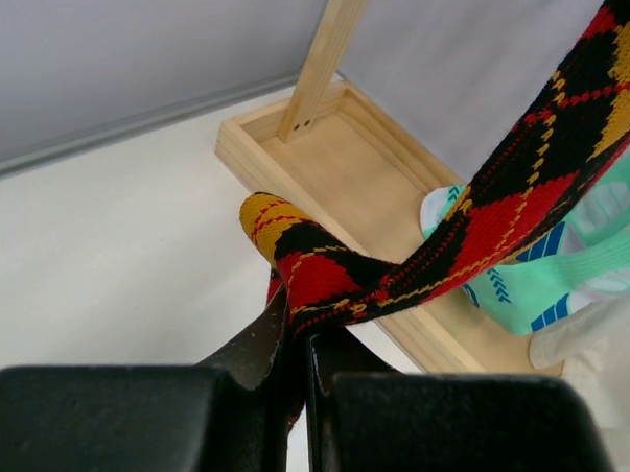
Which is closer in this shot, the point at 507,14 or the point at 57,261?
the point at 57,261

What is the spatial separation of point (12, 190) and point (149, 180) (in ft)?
0.414

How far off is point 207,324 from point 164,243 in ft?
0.311

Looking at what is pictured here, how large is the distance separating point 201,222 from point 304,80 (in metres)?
0.206

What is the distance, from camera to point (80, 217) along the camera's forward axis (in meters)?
0.389

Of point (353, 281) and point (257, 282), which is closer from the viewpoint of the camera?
point (353, 281)

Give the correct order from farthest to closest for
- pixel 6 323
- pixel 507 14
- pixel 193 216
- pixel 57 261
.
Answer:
pixel 507 14 → pixel 193 216 → pixel 57 261 → pixel 6 323

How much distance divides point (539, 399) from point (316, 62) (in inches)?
18.65

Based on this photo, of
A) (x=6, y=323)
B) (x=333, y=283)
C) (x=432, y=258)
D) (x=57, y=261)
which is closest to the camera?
(x=432, y=258)

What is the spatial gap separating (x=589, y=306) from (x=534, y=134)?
1.508 ft

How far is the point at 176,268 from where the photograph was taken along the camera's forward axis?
394 millimetres

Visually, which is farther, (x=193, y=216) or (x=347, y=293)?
(x=193, y=216)

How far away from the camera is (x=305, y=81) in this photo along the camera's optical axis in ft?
1.581

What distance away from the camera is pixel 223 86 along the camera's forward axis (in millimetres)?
638

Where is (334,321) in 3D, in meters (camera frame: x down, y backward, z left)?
(0.019, -0.091, -0.004)

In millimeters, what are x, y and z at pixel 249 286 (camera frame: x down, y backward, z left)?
(51, -410, 66)

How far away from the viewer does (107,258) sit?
1.229 ft

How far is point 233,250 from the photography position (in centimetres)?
42.9

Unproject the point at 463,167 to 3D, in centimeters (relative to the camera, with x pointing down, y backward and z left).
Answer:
(-11.2, -67.4, -24.3)

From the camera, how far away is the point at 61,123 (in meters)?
0.479

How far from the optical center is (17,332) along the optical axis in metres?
0.314

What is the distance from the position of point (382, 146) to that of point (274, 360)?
21.87 inches

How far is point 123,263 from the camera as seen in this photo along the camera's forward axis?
1.239ft
